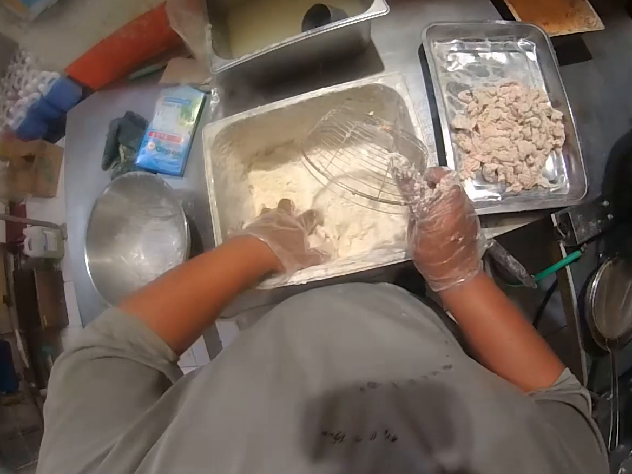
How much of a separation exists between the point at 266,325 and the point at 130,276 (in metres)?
0.42

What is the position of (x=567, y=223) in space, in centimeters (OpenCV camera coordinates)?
(60.0, -1.2, 63.3)

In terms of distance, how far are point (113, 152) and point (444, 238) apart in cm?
70.1

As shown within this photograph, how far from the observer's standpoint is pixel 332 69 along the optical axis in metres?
0.59

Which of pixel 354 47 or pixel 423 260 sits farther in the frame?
pixel 354 47

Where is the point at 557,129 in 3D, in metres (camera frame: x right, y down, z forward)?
(0.456, -0.187, 0.482)

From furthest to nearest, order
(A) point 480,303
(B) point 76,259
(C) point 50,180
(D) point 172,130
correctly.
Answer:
(C) point 50,180 > (B) point 76,259 > (D) point 172,130 > (A) point 480,303

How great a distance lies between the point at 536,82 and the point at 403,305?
1.702ft

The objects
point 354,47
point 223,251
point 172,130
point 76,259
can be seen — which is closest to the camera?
point 223,251

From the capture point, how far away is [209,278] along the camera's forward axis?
0.38 meters

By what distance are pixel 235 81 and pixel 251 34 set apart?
10.4cm

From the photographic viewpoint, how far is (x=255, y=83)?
62.1cm

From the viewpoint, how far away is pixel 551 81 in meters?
0.49

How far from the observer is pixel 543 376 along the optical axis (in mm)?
295

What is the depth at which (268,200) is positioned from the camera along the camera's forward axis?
0.60 m

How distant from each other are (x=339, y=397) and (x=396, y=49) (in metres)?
0.64

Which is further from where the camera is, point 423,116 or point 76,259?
point 76,259

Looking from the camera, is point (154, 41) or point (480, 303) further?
point (154, 41)

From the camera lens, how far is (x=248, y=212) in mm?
575

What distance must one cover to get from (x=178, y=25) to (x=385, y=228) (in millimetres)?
564

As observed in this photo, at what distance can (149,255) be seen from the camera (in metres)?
0.65

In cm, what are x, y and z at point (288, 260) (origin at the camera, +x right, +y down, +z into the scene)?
(-3.6, 3.2, 43.7)

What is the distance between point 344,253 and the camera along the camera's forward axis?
21.63 inches
